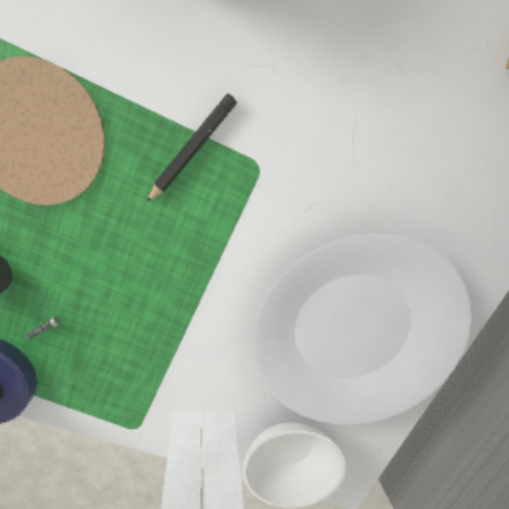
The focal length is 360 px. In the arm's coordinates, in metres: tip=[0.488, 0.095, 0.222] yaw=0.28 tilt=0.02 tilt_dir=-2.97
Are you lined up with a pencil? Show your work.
Pencil: at (193, 144)
Where the gripper would land: (209, 258)
Gap right in the picture ~ -0.013 m
Gap up in the picture ~ 0.091 m
Picture right, in the arm's axes = (cos(yaw), sin(yaw)) = (cos(0.28), sin(0.28)) = (0.961, 0.276)
Picture up, in the arm's axes = (-sin(yaw), cos(yaw)) = (-0.276, 0.961)
Move = gap right * picture right + gap up * picture up = -0.013 * (0.961, 0.276) + 0.091 * (-0.276, 0.961) = (-0.038, 0.084) m
Goal = tip + move = (0.488, 0.095) + (-0.038, 0.084) = (0.450, 0.179) m
Length of the move = sqrt((-0.038)**2 + 0.084**2) = 0.092 m
Lined up (within 0.02 m)? 0.092 >= 0.02, so no
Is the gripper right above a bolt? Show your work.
Bolt: at (43, 328)
Where the gripper would land: (209, 258)
Gap right in the picture ~ -0.152 m
Gap up in the picture ~ -0.066 m
Picture right, in the arm's axes = (cos(yaw), sin(yaw)) = (cos(0.28), sin(0.28)) = (0.961, 0.276)
Picture up, in the arm's axes = (-sin(yaw), cos(yaw)) = (-0.276, 0.961)
Move = gap right * picture right + gap up * picture up = -0.152 * (0.961, 0.276) + (-0.066) * (-0.276, 0.961) = (-0.128, -0.105) m
Goal = tip + move = (0.488, 0.095) + (-0.128, -0.105) = (0.360, -0.010) m
Length of the move = sqrt((-0.128)**2 + (-0.105)**2) = 0.166 m
Lined up (within 0.02 m)? 0.166 >= 0.02, so no
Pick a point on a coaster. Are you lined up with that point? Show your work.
Coaster: at (35, 130)
Where the gripper would land: (209, 258)
Gap right in the picture ~ -0.134 m
Gap up in the picture ~ 0.100 m
Picture right, in the arm's axes = (cos(yaw), sin(yaw)) = (cos(0.28), sin(0.28)) = (0.961, 0.276)
Picture up, in the arm's axes = (-sin(yaw), cos(yaw)) = (-0.276, 0.961)
Move = gap right * picture right + gap up * picture up = -0.134 * (0.961, 0.276) + 0.100 * (-0.276, 0.961) = (-0.156, 0.059) m
Goal = tip + move = (0.488, 0.095) + (-0.156, 0.059) = (0.332, 0.154) m
Length of the move = sqrt((-0.156)**2 + 0.059**2) = 0.167 m
Lined up (within 0.02 m)? 0.167 >= 0.02, so no
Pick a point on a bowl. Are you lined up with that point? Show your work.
Bowl: at (293, 465)
Where the gripper would land: (209, 258)
Gap right in the picture ~ 0.092 m
Gap up in the picture ~ -0.228 m
Picture right, in the arm's axes = (cos(yaw), sin(yaw)) = (cos(0.28), sin(0.28)) = (0.961, 0.276)
Picture up, in the arm's axes = (-sin(yaw), cos(yaw)) = (-0.276, 0.961)
Move = gap right * picture right + gap up * picture up = 0.092 * (0.961, 0.276) + (-0.228) * (-0.276, 0.961) = (0.151, -0.194) m
Goal = tip + move = (0.488, 0.095) + (0.151, -0.194) = (0.639, -0.099) m
Length of the move = sqrt(0.151**2 + (-0.194)**2) = 0.246 m
Lined up (within 0.02 m)? 0.246 >= 0.02, so no
